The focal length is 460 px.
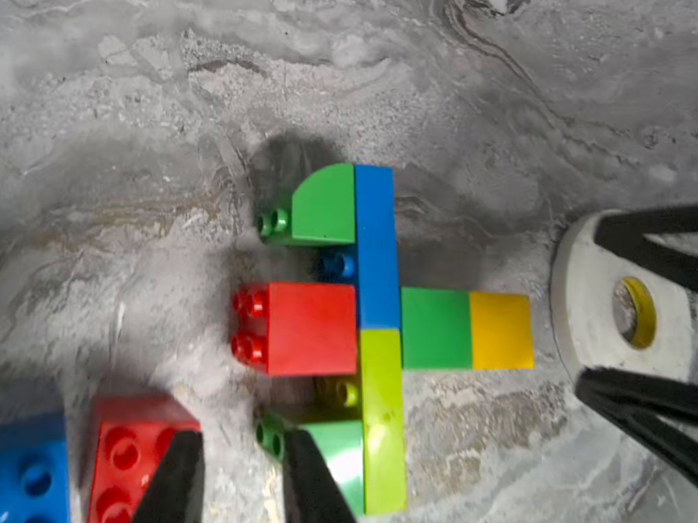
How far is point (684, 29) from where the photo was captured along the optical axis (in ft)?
1.44

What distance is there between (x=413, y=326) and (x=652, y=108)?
305mm

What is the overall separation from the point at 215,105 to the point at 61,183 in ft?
0.24

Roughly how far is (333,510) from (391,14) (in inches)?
9.91

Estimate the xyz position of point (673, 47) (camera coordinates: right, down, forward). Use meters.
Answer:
(0.257, -0.167, 0.424)

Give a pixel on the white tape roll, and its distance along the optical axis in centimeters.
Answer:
(588, 308), 31.1 centimeters

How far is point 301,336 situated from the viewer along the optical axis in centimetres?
18.0

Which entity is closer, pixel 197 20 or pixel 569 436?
pixel 197 20

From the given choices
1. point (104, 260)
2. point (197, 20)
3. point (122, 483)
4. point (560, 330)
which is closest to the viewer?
point (122, 483)

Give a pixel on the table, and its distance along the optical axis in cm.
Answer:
(98, 26), 16.8 cm

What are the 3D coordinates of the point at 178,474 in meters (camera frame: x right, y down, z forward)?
(-0.030, 0.034, 0.079)

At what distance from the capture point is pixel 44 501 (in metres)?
0.12

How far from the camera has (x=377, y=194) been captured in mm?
205

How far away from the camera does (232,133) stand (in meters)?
0.20

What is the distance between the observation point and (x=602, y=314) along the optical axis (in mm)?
318

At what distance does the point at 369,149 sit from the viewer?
0.804 ft

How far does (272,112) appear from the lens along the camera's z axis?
8.42 inches

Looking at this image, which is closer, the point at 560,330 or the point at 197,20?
the point at 197,20

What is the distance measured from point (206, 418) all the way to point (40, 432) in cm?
6.7
